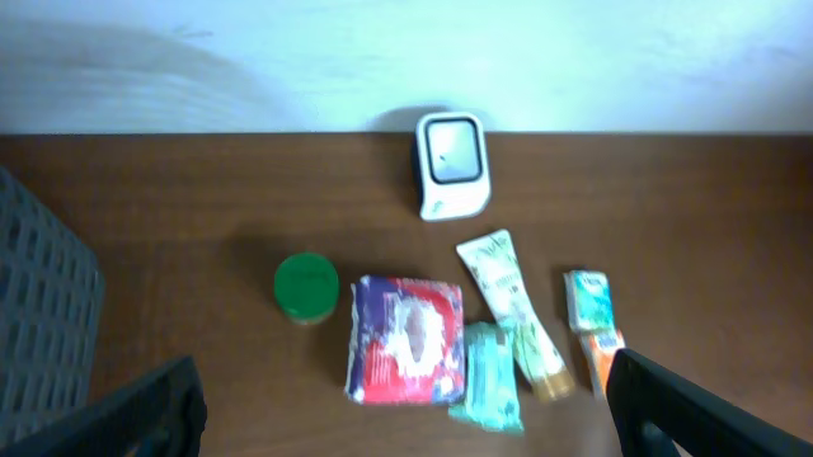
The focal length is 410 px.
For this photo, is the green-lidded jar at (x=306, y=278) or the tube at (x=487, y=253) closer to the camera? green-lidded jar
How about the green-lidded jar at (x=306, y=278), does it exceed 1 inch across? yes
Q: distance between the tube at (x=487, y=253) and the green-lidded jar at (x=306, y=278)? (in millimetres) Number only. 241
